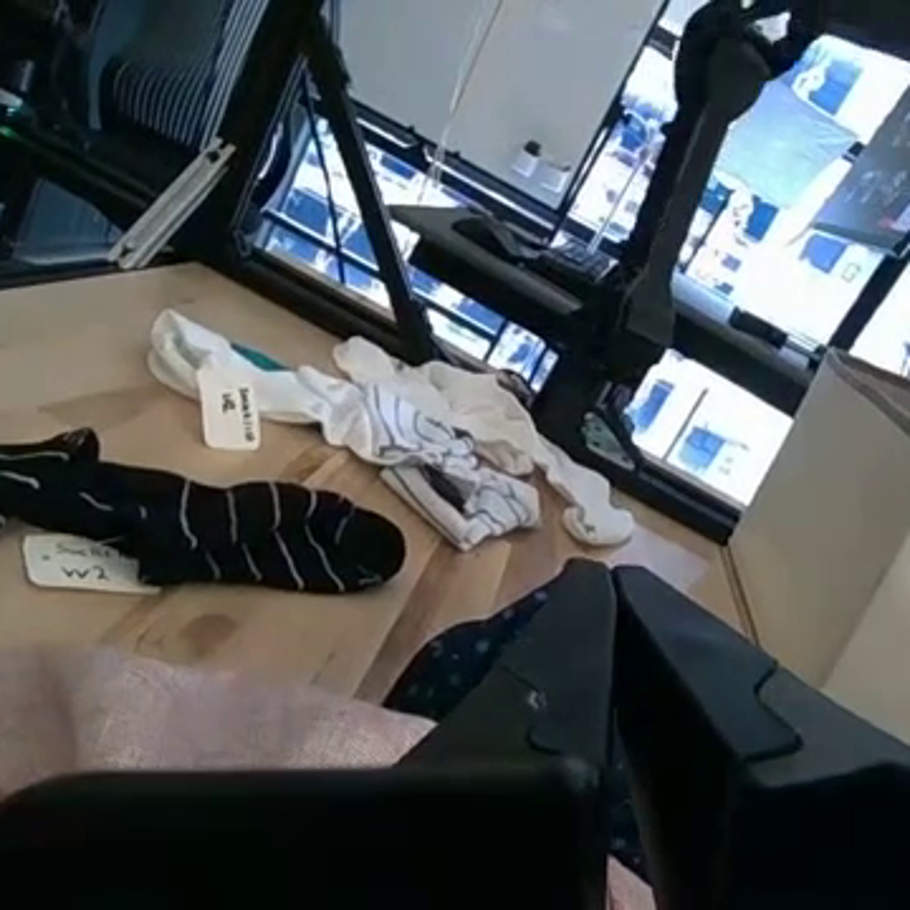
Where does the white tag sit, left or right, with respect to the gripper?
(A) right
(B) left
B
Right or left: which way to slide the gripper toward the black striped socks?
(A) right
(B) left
B
